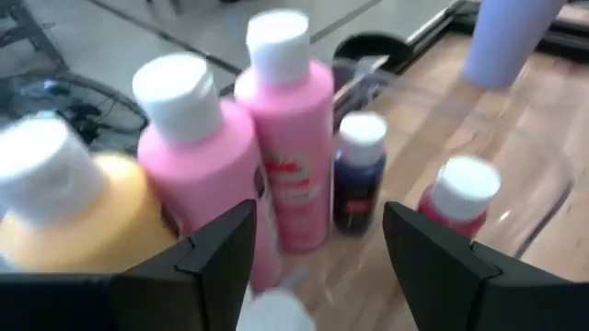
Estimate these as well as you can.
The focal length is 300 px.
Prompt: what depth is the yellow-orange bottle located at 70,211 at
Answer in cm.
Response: The camera is 9 centimetres from the yellow-orange bottle located at 70,211.

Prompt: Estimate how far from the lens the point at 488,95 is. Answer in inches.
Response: I'd estimate 14 inches.

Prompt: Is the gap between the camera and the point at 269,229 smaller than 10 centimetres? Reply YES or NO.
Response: NO

